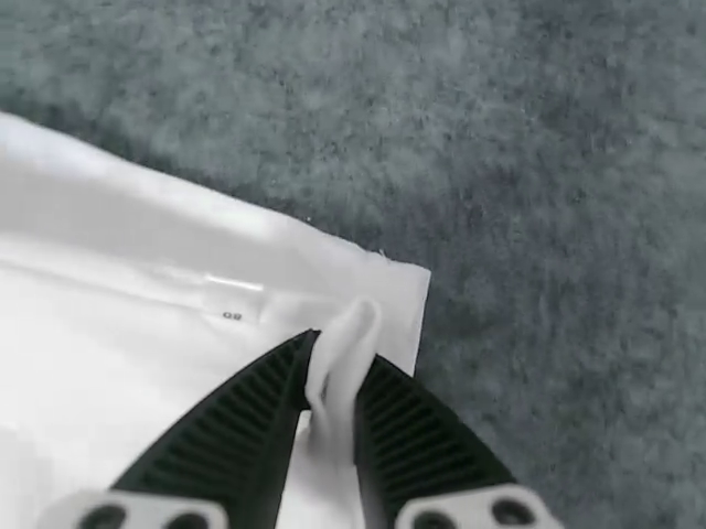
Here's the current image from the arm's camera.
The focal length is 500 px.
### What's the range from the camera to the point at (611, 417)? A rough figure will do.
Approximately 16 cm.

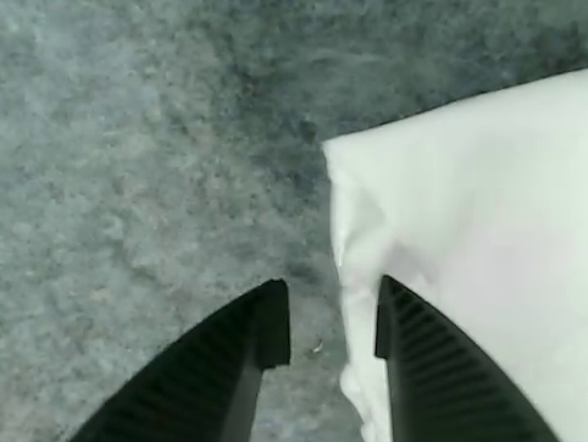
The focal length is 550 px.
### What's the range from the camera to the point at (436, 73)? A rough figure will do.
Approximately 14 cm.

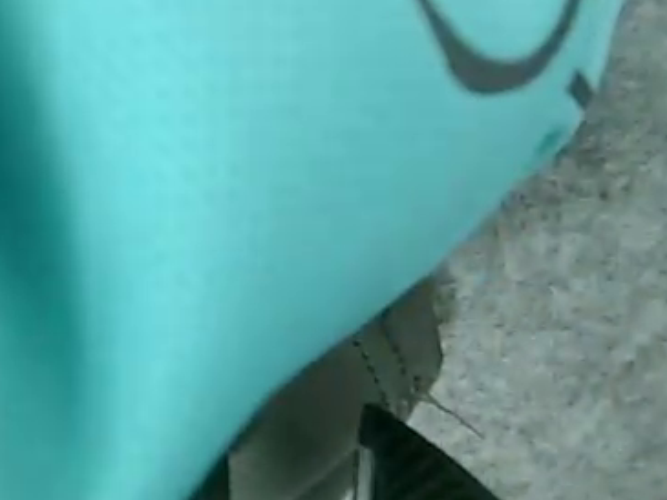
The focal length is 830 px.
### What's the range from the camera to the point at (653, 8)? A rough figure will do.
Approximately 15 cm.

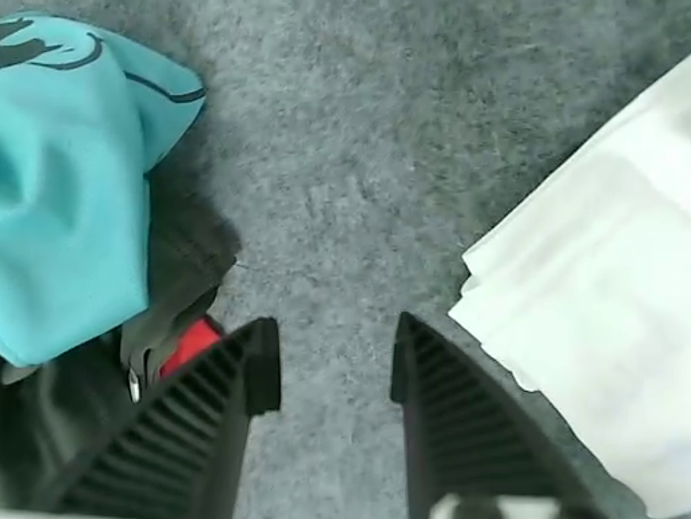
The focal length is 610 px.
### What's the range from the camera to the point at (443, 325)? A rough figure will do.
Approximately 26 cm.

